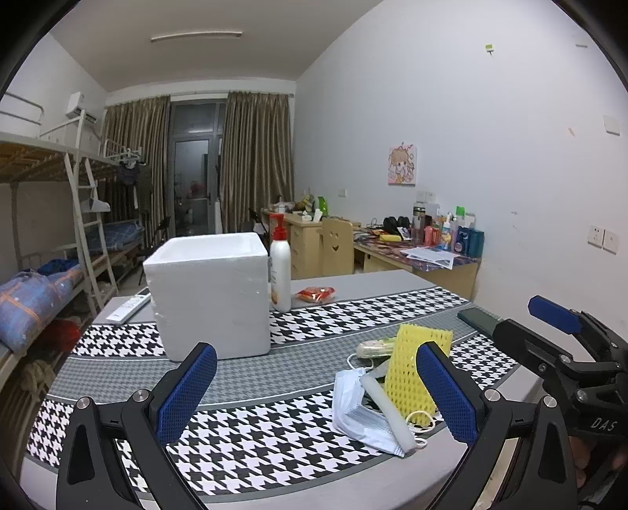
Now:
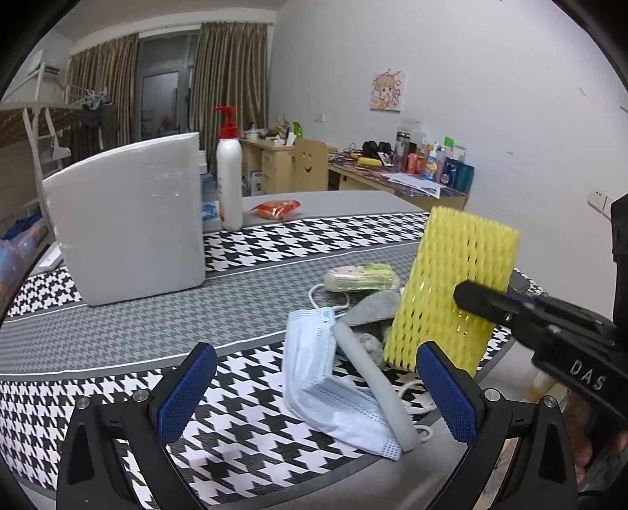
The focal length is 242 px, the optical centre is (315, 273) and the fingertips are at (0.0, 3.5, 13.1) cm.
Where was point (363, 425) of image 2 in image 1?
[381, 435]
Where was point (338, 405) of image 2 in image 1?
[366, 423]
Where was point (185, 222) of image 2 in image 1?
[262, 310]
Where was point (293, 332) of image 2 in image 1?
[339, 384]
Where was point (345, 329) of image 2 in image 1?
[371, 379]
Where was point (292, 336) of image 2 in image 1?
[338, 386]
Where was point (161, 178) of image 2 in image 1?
[246, 281]
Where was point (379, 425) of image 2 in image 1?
[390, 435]
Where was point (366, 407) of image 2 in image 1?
[382, 423]
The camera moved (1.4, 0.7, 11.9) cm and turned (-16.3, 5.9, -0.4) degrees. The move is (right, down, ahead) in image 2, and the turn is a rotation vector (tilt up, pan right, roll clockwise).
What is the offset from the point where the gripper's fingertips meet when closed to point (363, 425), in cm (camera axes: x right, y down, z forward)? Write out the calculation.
Same point in image 1: (381, 435)
Lens distortion: too large to triangulate
Depth ≈ 13.2 cm
Right of the camera ≈ 3.1 cm
Down from the camera ≈ 9.9 cm
Offset = (right, down, depth) − fingertips = (3.1, 9.9, 13.2) − (0.0, 3.5, 13.1) = (3.1, 6.4, 0.1) cm
If I closed now, would that point be between the fingertips? no
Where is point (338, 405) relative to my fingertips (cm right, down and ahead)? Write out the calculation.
Same point in image 1: (366, 423)
Lens distortion: too large to triangulate
Depth ≈ 13.8 cm
Right of the camera ≈ 1.5 cm
Down from the camera ≈ 8.4 cm
Offset = (right, down, depth) − fingertips = (1.5, 8.4, 13.8) − (0.0, 3.5, 13.1) = (1.5, 4.9, 0.7) cm
If I closed now, would that point be between the fingertips? no
